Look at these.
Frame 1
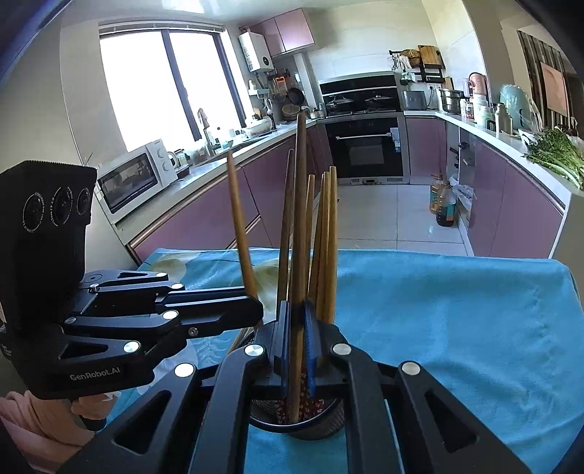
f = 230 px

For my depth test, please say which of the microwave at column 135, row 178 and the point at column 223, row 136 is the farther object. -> the point at column 223, row 136
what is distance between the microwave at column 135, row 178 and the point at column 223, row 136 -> ~3.4 ft
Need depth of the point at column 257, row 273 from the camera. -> ~1.1 ft
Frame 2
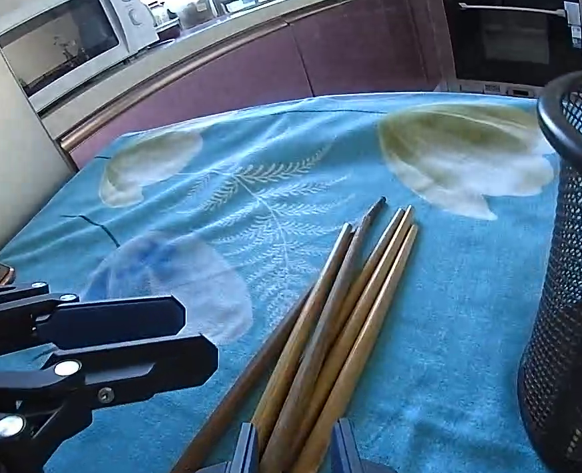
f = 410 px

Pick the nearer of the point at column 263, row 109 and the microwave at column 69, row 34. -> the point at column 263, row 109
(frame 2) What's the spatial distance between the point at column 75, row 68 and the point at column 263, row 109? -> ~2.2 ft
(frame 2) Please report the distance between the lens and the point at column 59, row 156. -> ~1.7 ft
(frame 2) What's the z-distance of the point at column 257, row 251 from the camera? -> ~0.7 ft
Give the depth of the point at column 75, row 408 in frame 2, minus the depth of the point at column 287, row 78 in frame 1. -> -6.7 ft
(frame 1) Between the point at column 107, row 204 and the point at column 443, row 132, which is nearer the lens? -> the point at column 107, row 204
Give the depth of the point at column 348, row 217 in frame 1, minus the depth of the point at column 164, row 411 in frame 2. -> 5.5 ft
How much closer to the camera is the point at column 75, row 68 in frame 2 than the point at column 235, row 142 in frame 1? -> 3.0 ft
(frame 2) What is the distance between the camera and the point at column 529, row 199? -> ~0.6 ft
